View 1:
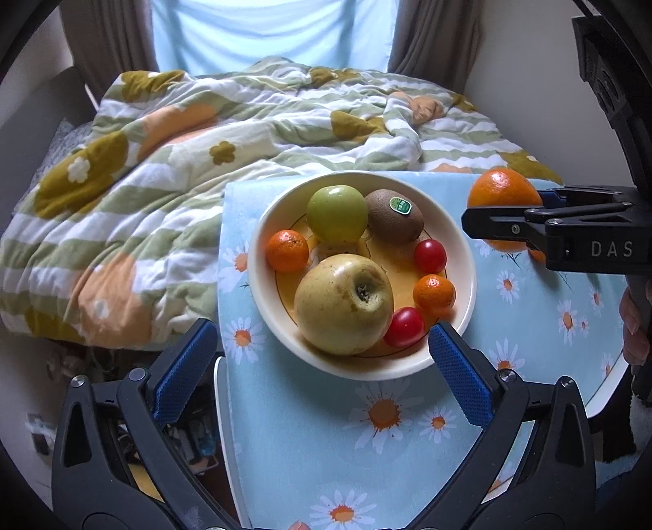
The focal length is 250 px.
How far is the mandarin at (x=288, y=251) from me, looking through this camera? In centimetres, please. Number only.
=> 19.7
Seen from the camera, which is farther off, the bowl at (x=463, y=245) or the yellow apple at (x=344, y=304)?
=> bowl
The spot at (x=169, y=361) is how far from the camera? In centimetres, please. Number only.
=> 7.2
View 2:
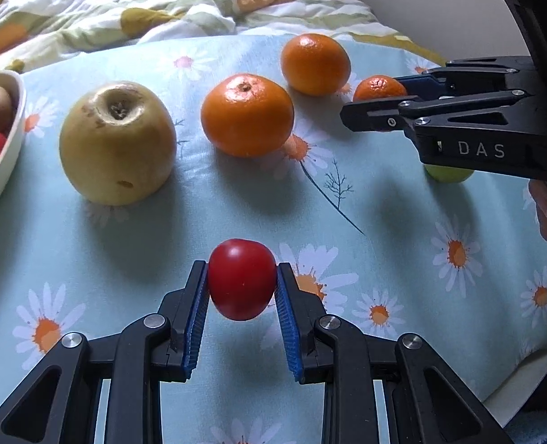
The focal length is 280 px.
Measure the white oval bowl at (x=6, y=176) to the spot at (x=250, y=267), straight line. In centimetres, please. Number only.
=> 18.2
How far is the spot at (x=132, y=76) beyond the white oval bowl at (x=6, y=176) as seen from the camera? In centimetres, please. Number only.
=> 7.2
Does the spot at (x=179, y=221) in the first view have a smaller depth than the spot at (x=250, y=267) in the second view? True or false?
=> false
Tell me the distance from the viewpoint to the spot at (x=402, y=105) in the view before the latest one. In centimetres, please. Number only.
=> 69.9
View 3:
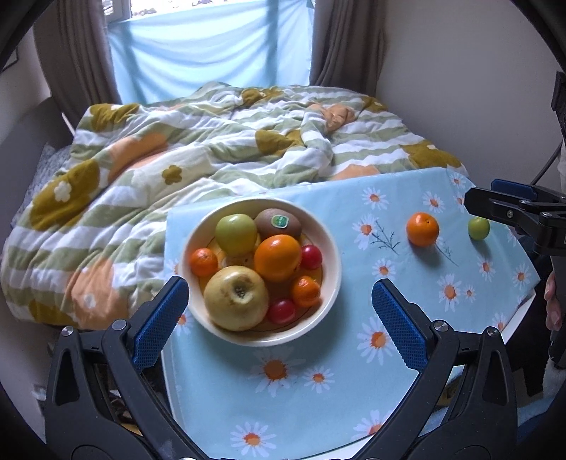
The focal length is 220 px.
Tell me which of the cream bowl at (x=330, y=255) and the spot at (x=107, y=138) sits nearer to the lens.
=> cream bowl at (x=330, y=255)
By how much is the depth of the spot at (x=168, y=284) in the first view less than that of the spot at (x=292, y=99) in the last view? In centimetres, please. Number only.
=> 58.1
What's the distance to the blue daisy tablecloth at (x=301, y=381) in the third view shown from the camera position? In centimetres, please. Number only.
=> 19.7
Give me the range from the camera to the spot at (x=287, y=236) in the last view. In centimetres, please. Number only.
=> 25.1
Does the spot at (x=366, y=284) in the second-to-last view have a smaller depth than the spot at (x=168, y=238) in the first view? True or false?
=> true
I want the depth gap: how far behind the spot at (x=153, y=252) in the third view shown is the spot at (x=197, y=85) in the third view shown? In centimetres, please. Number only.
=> 70.6
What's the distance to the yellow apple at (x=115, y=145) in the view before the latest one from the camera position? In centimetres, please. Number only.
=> 11.1
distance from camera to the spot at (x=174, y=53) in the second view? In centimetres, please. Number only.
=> 21.6
